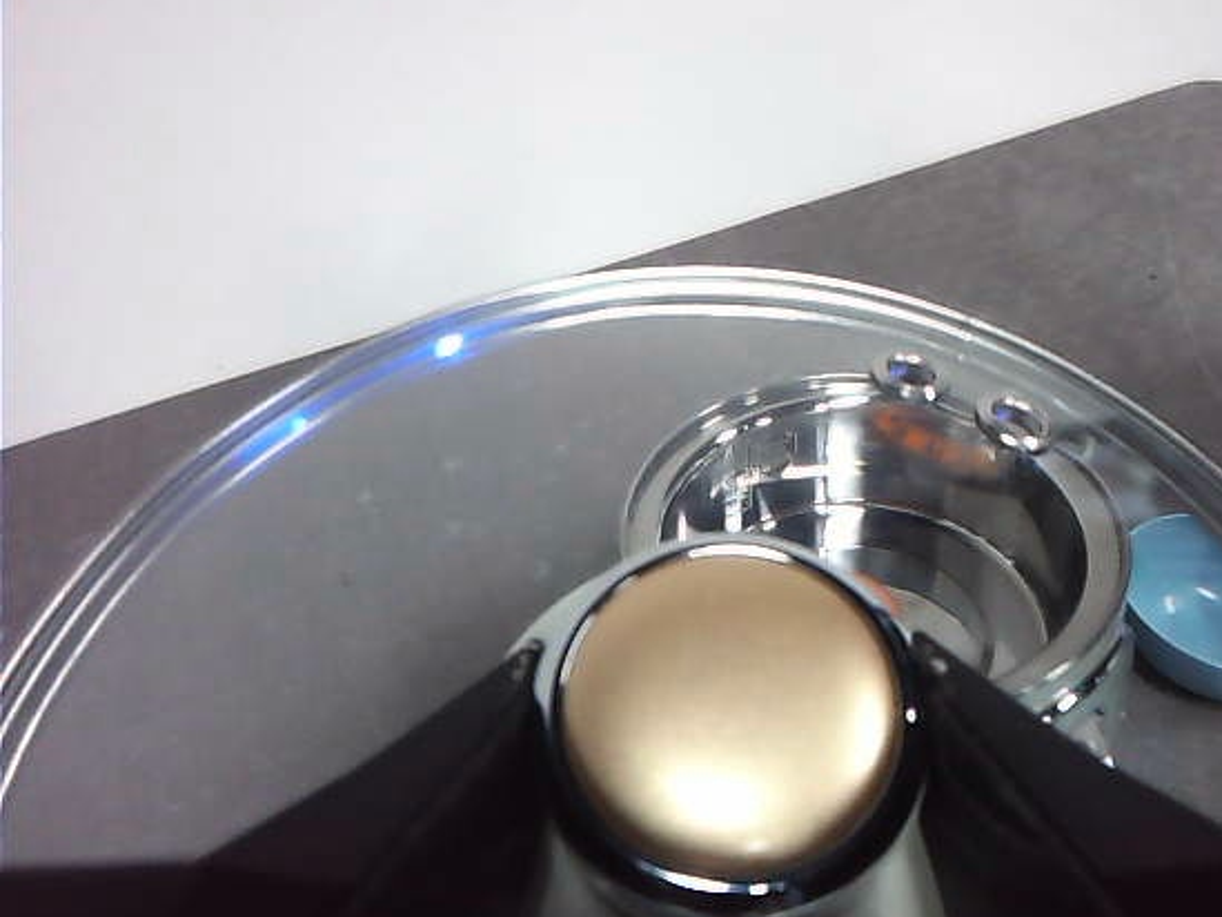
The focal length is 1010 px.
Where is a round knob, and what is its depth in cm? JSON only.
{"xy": [728, 695], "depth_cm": 10.5}
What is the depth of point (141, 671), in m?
0.201
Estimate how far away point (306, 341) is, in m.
0.857
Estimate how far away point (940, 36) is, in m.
0.962
